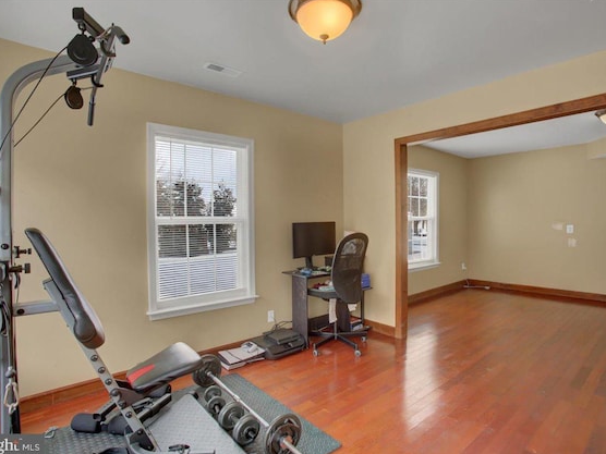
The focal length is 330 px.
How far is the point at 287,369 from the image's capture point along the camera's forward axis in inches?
123

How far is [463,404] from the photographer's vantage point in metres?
2.42

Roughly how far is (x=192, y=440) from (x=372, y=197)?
312cm

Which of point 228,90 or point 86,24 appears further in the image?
point 228,90

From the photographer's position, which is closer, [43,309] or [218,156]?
[43,309]

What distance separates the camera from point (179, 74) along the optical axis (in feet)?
9.77

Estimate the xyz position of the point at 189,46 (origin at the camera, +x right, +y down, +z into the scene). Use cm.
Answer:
(-83, -133, 248)

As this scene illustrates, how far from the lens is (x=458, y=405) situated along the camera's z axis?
2.41 m

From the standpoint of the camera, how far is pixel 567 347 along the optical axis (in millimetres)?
3423

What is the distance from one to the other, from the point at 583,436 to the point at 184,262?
3.30 meters

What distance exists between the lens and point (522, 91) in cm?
285

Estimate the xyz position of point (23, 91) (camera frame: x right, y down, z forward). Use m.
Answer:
(-2.06, -1.00, 2.57)

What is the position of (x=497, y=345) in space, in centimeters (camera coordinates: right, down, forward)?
(212, 129, 353)

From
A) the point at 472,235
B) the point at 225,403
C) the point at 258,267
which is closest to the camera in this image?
the point at 225,403

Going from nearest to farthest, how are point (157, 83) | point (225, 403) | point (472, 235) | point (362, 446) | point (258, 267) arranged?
point (362, 446)
point (225, 403)
point (157, 83)
point (258, 267)
point (472, 235)

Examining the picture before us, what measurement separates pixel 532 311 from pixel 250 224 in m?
4.31

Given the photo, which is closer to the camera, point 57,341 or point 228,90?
point 57,341

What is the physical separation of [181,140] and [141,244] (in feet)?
3.40

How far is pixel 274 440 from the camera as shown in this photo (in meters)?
1.83

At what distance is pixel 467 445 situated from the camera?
197 cm

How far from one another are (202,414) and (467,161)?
6.55 metres

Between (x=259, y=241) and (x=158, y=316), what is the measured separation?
1.24 meters

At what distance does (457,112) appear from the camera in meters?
3.31
